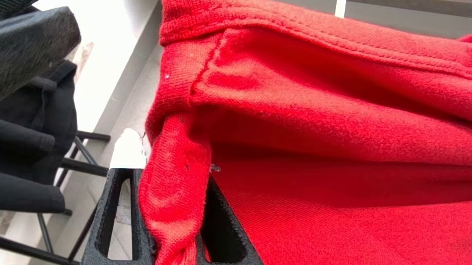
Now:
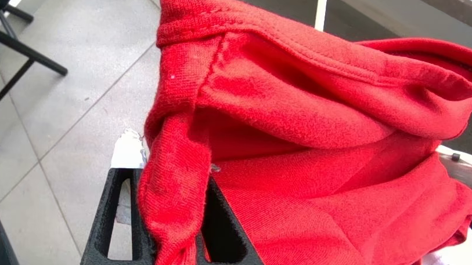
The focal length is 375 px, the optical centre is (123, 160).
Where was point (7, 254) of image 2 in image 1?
out of view
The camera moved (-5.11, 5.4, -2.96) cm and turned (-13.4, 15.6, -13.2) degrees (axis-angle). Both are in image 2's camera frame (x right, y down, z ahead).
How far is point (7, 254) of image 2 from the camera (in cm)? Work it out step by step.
In image 1: out of view, so can't triangulate
Estimated depth ≈ 58.0 cm
